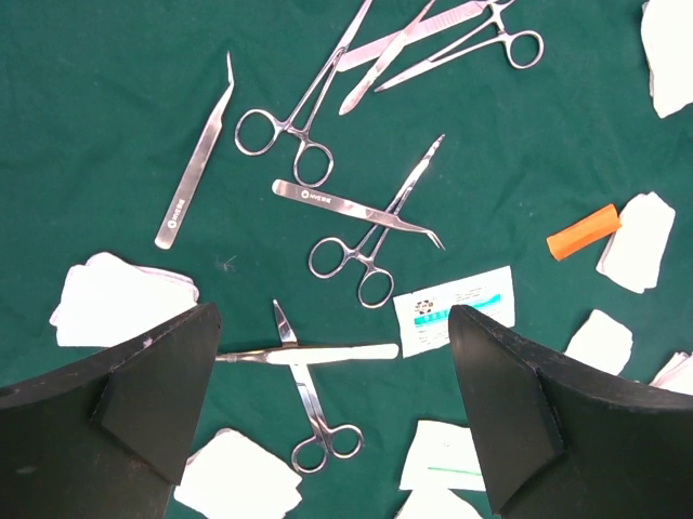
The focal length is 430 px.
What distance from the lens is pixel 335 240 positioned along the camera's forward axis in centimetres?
28.3

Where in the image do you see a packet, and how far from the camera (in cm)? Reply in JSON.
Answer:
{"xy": [489, 290], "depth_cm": 31.6}

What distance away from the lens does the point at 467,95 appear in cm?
28.5

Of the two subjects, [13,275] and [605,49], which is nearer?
[13,275]

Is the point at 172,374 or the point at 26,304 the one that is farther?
the point at 26,304

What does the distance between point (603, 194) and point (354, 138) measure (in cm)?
20.1

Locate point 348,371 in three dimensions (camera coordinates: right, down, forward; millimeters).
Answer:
(-1, 76, 302)

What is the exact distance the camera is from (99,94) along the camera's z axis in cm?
23.5

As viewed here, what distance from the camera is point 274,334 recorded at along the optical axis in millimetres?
285

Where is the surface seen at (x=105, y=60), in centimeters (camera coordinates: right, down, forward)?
(-13.5, -11.4, 23.3)

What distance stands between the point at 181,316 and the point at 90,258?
158mm

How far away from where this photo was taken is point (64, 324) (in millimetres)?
242

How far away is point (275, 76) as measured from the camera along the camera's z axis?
255mm

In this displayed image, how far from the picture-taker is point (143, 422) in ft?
0.32

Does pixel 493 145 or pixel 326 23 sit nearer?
pixel 326 23

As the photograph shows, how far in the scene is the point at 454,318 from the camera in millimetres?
145

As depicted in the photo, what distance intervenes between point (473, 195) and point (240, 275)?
0.557 feet

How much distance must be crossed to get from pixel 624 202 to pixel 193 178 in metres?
0.32
